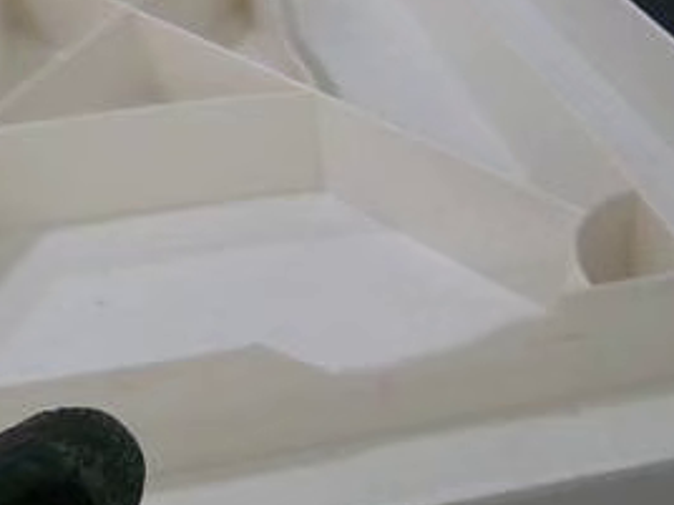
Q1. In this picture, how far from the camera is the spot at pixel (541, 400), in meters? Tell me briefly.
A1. Seen from the camera, the spot at pixel (541, 400) lies at a depth of 0.220 meters.

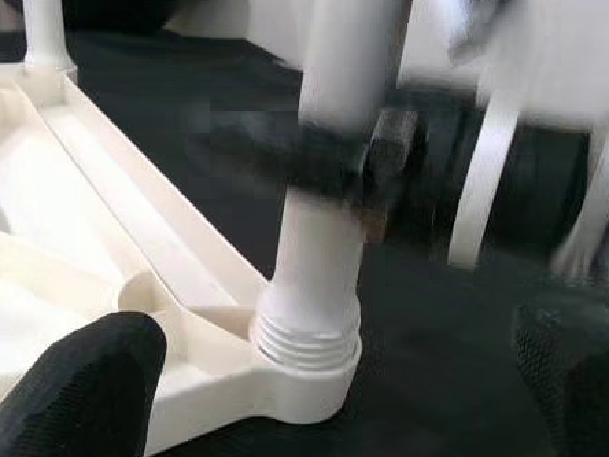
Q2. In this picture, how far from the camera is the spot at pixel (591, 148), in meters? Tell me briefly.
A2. Seen from the camera, the spot at pixel (591, 148) lies at a depth of 0.178 meters.

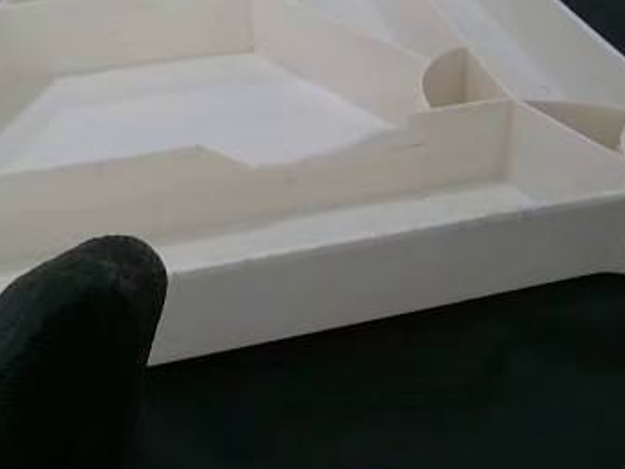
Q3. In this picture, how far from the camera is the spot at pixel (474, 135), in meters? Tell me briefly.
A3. Seen from the camera, the spot at pixel (474, 135) lies at a depth of 0.225 meters.

